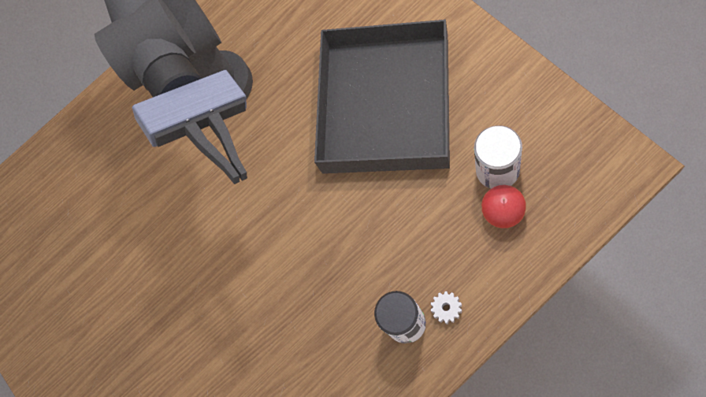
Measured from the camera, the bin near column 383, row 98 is 1.24 metres away.
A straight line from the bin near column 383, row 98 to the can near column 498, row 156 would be 0.28 metres long.
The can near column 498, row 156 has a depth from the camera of 1.05 metres.
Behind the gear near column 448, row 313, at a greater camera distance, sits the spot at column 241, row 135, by 0.20 metres.
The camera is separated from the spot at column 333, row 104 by 1.26 metres.
